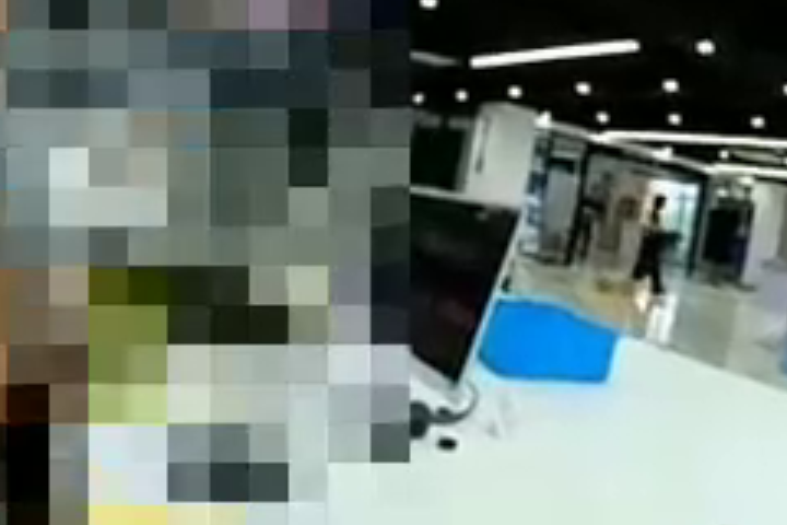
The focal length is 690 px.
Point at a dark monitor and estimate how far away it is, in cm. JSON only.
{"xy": [464, 234], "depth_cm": 88.9}
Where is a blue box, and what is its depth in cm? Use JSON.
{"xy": [536, 339], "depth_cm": 108.1}
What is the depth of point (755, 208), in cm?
521.7
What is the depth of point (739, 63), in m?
5.175
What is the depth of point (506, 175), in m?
5.346
